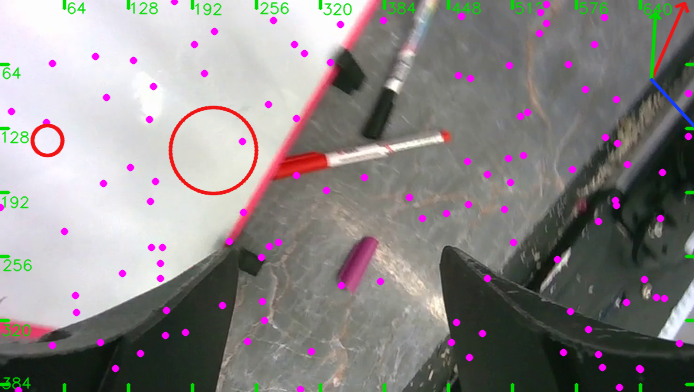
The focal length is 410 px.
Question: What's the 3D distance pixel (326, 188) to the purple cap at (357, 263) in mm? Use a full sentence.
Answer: The distance separating pixel (326, 188) and the purple cap at (357, 263) is roughly 59 millimeters.

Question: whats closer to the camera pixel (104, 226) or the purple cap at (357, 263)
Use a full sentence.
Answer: In this photo, of pixel (104, 226) and the purple cap at (357, 263), the one closer to the camera is pixel (104, 226).

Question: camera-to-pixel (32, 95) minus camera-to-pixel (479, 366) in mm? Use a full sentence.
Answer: Seen from the camera, pixel (32, 95) lies further off than pixel (479, 366) by about 55 millimeters.

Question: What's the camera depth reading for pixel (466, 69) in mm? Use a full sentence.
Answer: From the lens, pixel (466, 69) is about 343 millimeters away.

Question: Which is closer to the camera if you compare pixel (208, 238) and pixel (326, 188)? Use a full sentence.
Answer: Of the two, pixel (208, 238) and pixel (326, 188), the one nearest the camera is pixel (208, 238).

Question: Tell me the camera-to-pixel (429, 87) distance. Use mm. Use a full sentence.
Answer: Along the camera's viewing axis, pixel (429, 87) is 333 millimeters out.

